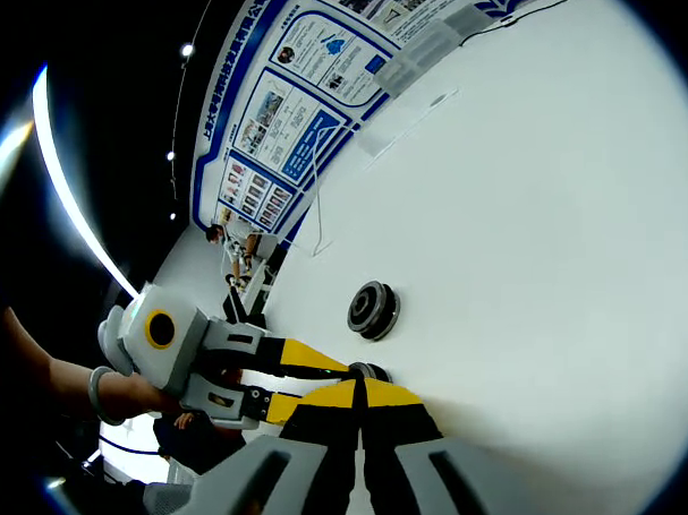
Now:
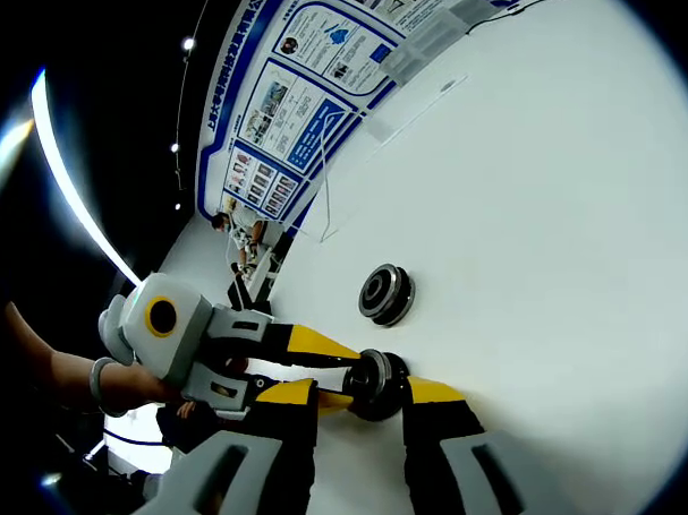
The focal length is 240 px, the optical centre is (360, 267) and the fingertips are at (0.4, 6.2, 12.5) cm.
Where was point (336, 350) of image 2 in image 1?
[325, 363]
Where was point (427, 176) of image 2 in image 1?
[415, 192]
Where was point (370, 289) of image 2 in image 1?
[357, 305]
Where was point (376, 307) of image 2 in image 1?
[364, 322]
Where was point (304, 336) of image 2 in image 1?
[296, 350]
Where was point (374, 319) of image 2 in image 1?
[362, 334]
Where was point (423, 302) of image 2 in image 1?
[408, 317]
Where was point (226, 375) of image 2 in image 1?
[222, 385]
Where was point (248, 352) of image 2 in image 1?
[243, 364]
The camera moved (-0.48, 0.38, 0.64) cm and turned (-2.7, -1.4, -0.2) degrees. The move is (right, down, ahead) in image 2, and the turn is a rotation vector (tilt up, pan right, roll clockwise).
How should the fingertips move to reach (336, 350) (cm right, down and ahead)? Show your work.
In image 1: (325, 363)
Lens distortion: small
Corrected for the turn = (325, 363) rotated by (2.7, 1.4, 0.2) degrees = (331, 350)
Disparity in x = 331 - 336 = -5 px, too small to triangulate
Depth by eye: about 13.8 cm
Right of the camera: about -1.4 cm
Down from the camera: about 5.0 cm
Offset = (right, down, depth) - fingertips = (-1.4, 5.0, 13.8) - (0.4, 6.2, 12.5) = (-1.8, -1.2, 1.3) cm
If I closed now, would that point be between the fingertips? maybe
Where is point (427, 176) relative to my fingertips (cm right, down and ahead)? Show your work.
In image 1: (415, 192)
Lens distortion: small
Corrected for the turn = (415, 192) rotated by (2.7, 1.4, 0.2) degrees = (422, 179)
Disparity in x = 422 - 427 = -5 px, too small to triangulate
Depth by eye: about 23.2 cm
Right of the camera: about 7.1 cm
Down from the camera: about -9.6 cm
Offset = (right, down, depth) - fingertips = (7.1, -9.6, 23.2) - (0.4, 6.2, 12.5) = (6.7, -15.8, 10.7) cm
If I closed now, would that point be between the fingertips? no
